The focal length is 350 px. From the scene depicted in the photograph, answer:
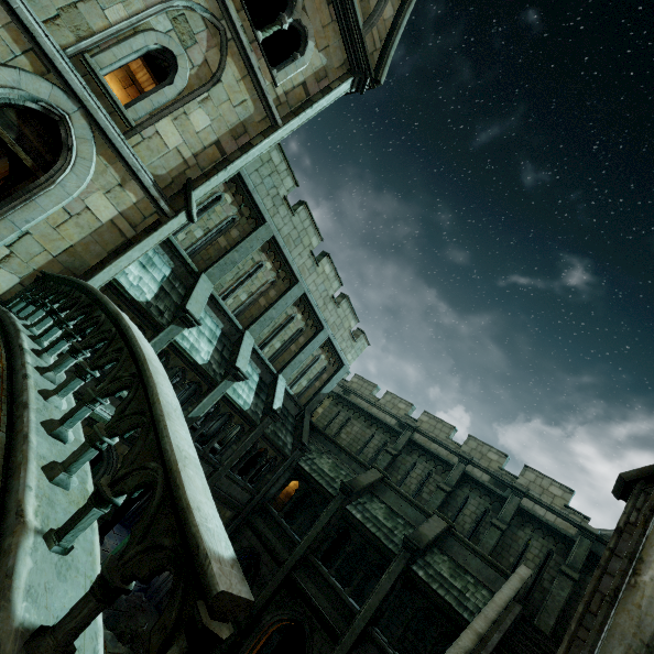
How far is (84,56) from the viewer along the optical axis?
764cm

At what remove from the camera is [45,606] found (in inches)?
83.7

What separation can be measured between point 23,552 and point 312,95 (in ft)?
43.0

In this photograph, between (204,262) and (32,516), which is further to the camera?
(204,262)

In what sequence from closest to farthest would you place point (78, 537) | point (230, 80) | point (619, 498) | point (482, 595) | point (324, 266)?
point (78, 537)
point (619, 498)
point (230, 80)
point (482, 595)
point (324, 266)

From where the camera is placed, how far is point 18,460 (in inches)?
113

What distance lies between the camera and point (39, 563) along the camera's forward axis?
2.28 m

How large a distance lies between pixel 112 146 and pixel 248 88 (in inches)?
169

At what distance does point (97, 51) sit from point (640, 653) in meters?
11.5

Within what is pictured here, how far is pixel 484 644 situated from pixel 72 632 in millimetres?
12904

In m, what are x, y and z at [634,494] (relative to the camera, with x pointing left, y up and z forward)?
(-5.50, -3.02, 6.40)

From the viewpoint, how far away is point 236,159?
10386 millimetres

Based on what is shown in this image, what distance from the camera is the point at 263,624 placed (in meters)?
13.6

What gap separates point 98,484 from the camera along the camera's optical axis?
8.46 ft

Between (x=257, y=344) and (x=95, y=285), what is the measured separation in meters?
7.96

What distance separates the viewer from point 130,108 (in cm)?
852

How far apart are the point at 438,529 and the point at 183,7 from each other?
18.8 metres

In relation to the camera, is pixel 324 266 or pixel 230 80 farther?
pixel 324 266

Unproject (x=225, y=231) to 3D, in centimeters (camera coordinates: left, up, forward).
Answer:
(394, 365, 1355)

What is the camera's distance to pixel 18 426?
3238 mm

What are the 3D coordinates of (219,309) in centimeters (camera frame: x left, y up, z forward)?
(441, 68, 1431)

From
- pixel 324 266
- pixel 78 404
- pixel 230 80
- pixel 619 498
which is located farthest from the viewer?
pixel 324 266

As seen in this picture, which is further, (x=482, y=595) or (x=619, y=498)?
(x=482, y=595)
